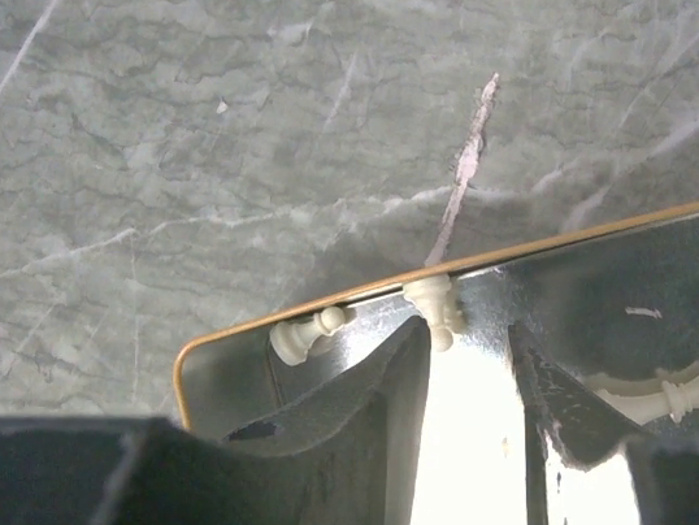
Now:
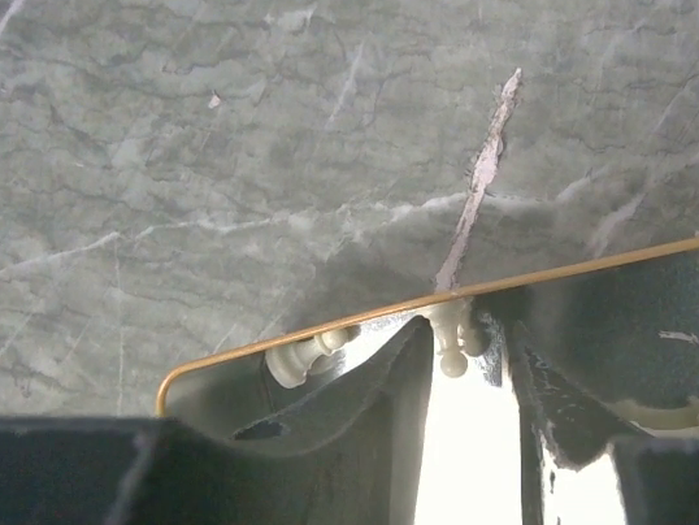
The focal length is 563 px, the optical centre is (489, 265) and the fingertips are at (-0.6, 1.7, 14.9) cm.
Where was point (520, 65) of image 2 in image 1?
[498, 70]
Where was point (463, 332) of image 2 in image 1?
[449, 311]
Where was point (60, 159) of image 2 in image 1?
[81, 162]
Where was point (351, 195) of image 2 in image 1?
[347, 190]
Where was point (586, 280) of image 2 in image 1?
[559, 255]
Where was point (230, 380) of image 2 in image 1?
[238, 356]
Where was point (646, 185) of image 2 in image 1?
[612, 176]
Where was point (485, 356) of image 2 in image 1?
[469, 333]
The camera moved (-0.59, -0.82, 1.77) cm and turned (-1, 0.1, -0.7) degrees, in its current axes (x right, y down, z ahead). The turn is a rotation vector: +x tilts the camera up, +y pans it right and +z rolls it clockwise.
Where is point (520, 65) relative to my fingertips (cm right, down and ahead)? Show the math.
Same point in image 1: (498, 70)
Lens distortion: small
Without the rotation = (498, 70) rotated by (1, -0.1, 0.7) degrees = (500, 59)
Parallax in x = 500 - 520 = -20 px
Pixels from centre = 500 - 489 = 11 px
Depth = (focal length * move right - pixels from centre * move ahead) / parallax = (563 * (-0.59) - 11 * 1.77) / (-20) = (-332.17 - 19.47) / (-20) = -351.64 / (-20) = 17.6 cm
Right of the camera = (x - centre x) * depth / focal length = (520 - 489) * 17.6 / 563 = 1.0 cm
Down from the camera = (y - centre y) * depth / focal length = (65 - 265) * 17.6 / 563 = -6.3 cm
Offset = (right, down, depth) - fingertips = (1.0, -6.3, 17.6) - (-0.6, 1.7, 14.9) = (1.6, -8.0, 2.7) cm
Is that point where the fingertips would close? no
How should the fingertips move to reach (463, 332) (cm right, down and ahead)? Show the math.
Same point in image 1: (449, 311)
Lens distortion: small
Without the rotation = (449, 311) rotated by (1, -0.1, 0.7) degrees = (448, 301)
Parallax in y = 301 - 332 = -31 px
Pixels from centre = 301 - 265 = 36 px
Depth = (focal length * move down - pixels from centre * move ahead) / parallax = (563 * (-0.82) - 36 * 1.77) / (-31) = (-461.66 - 63.72) / (-31) = -525.38 / (-31) = 16.9 cm
Right of the camera = (x - centre x) * depth / focal length = (463 - 489) * 16.9 / 563 = -0.8 cm
Down from the camera = (y - centre y) * depth / focal length = (332 - 265) * 16.9 / 563 = 2.0 cm
Offset = (right, down, depth) - fingertips = (-0.8, 2.0, 16.9) - (-0.6, 1.7, 14.9) = (-0.2, 0.3, 2.0) cm
Is that point where the fingertips would close? maybe
